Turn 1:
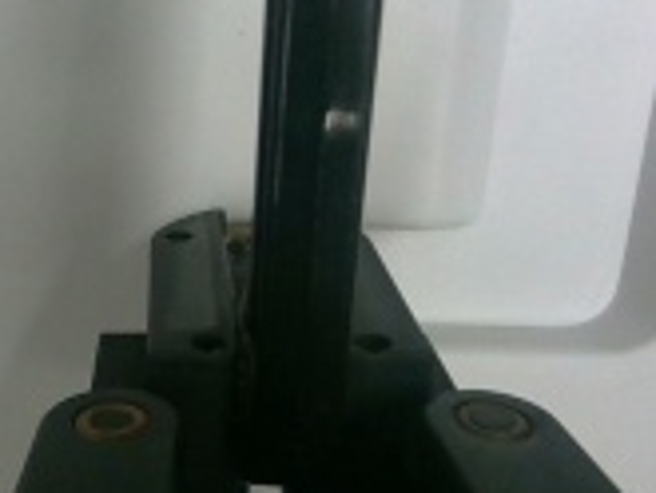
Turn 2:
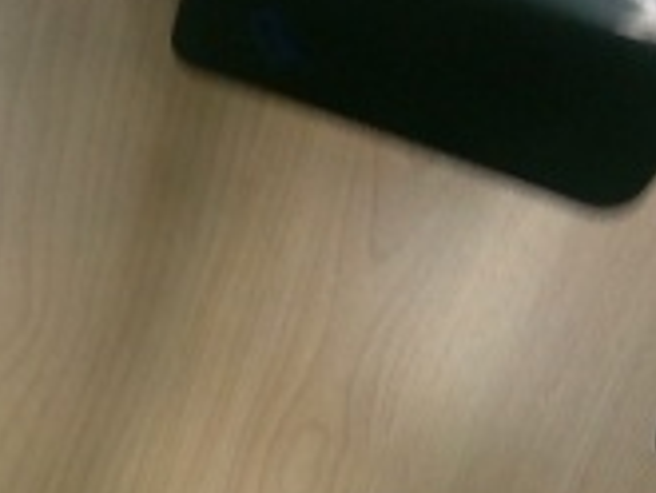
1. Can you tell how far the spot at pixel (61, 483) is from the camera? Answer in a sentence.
In camera coordinates, the spot at pixel (61, 483) has a depth of 10.2 inches.
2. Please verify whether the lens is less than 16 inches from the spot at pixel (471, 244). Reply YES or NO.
YES
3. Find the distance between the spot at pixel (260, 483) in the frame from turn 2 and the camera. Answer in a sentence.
Relative to the camera, the spot at pixel (260, 483) in the frame from turn 2 sits at a depth of 10.4 inches.
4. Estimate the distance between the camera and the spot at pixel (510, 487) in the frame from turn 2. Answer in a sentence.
The camera sees the spot at pixel (510, 487) in the frame from turn 2 at a depth of 10.7 inches.
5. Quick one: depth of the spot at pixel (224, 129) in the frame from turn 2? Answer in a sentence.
The spot at pixel (224, 129) in the frame from turn 2 appears at a camera distance of 10.0 inches.
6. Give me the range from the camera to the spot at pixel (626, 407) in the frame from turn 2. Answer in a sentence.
Relative to the camera, the spot at pixel (626, 407) in the frame from turn 2 sits at a depth of 10.7 inches.
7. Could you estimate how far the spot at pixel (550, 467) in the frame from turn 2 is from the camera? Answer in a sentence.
The spot at pixel (550, 467) in the frame from turn 2 appears at a camera distance of 10.7 inches.
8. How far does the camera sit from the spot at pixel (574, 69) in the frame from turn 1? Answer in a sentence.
From where the picture was taken, the spot at pixel (574, 69) in the frame from turn 1 is about 7.0 inches away.
